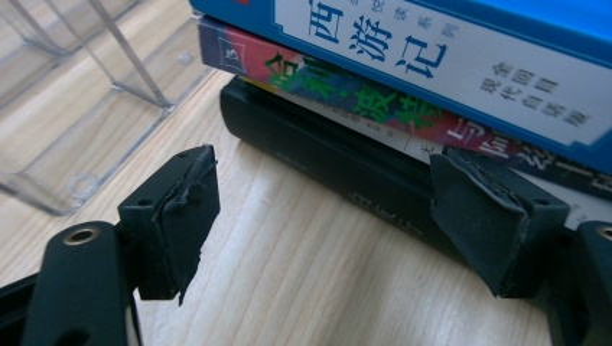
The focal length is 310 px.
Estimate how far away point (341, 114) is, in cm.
12.3
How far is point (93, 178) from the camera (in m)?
0.171
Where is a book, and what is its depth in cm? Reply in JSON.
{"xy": [241, 54], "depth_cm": 11.3}
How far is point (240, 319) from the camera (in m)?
0.132
